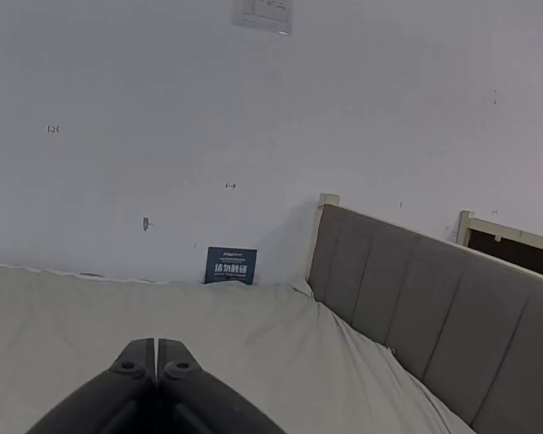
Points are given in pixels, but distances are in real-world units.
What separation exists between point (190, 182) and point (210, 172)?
0.074 m

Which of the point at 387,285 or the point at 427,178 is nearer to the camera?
the point at 387,285

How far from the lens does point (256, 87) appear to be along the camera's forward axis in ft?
3.785

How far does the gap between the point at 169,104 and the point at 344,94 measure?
650 mm

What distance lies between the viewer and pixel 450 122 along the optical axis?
4.879 ft

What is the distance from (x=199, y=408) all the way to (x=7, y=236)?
120.6 centimetres

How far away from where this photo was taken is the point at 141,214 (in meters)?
1.091

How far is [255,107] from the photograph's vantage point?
45.85 inches

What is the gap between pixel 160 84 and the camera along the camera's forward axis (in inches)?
40.82

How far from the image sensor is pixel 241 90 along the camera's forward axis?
1137 millimetres

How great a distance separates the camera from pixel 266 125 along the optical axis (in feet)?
3.901

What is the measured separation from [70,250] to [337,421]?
94.2cm

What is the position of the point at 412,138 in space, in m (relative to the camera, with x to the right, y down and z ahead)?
(0.609, -0.308, 1.421)

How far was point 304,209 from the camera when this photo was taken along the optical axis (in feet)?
4.245

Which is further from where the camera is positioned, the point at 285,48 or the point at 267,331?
the point at 285,48

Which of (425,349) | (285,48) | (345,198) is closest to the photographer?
(425,349)

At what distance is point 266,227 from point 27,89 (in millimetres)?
945

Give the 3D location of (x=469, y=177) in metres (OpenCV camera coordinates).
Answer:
(0.977, -0.164, 1.583)

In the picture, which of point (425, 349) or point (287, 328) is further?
point (287, 328)

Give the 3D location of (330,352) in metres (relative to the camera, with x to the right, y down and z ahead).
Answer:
(0.147, 0.303, 0.773)

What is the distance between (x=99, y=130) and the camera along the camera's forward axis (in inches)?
39.06

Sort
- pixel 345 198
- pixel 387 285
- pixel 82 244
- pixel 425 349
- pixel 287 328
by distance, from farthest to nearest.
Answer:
pixel 345 198 → pixel 82 244 → pixel 287 328 → pixel 387 285 → pixel 425 349

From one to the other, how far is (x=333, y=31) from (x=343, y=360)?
3.626 feet
